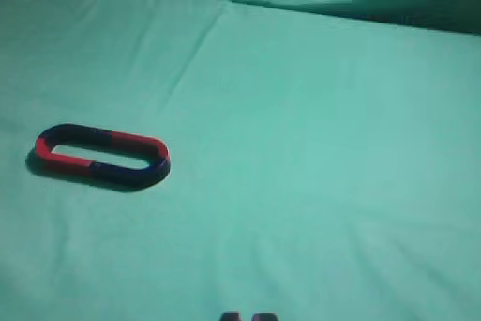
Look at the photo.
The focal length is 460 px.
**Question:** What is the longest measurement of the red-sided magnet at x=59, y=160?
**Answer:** 0.166 m.

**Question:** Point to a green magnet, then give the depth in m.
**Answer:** No green magnet visible.

